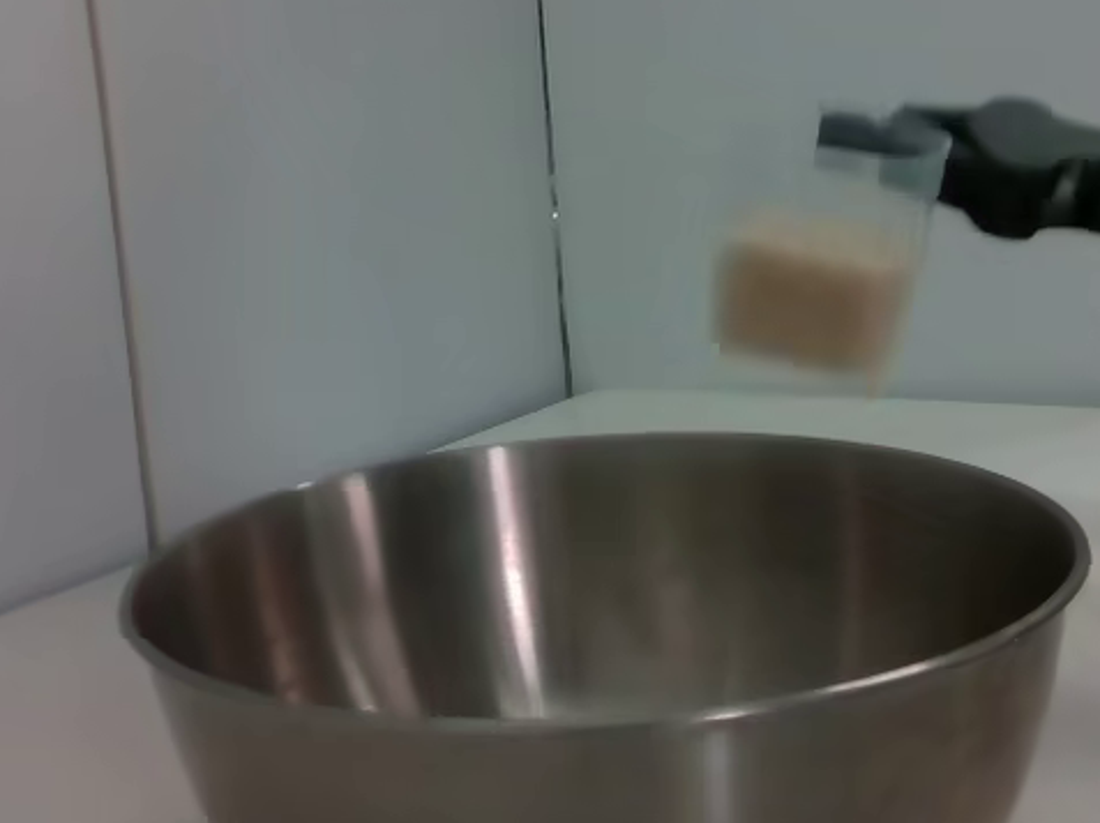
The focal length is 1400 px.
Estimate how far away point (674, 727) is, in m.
0.237
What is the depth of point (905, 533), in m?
0.388
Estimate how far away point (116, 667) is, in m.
0.532
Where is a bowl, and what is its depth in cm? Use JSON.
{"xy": [616, 639], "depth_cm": 43.1}
